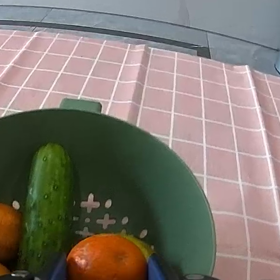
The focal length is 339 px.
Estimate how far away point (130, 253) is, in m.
0.137
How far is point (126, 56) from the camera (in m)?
0.465
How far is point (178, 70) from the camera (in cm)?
45.2
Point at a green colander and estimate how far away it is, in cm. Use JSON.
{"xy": [159, 165], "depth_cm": 23.6}
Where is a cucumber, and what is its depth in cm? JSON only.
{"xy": [49, 205], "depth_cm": 22.1}
